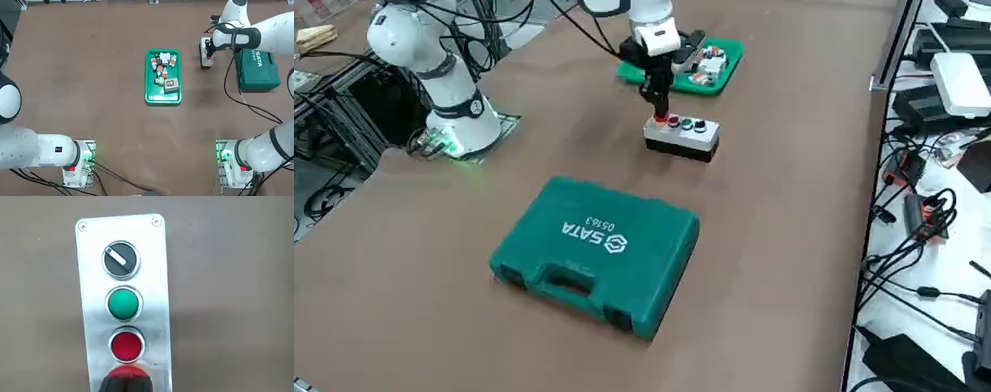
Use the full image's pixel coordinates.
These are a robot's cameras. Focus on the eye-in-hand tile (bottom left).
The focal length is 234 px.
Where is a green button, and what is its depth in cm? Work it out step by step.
Location: (124, 302)
Endpoints: (107, 304), (138, 304)
Apparent span = 138 − 107 = 31 px
True span ≈ 2.4 cm
Depth = focal length × true span / apparent span = 234 × 2.4 / 31 = 18.1 cm
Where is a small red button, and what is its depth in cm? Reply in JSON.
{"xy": [126, 345], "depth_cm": 18.3}
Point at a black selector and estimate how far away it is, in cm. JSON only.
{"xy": [120, 260], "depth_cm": 17.3}
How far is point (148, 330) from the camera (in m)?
0.192
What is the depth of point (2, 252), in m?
0.254
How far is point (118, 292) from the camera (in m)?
0.179
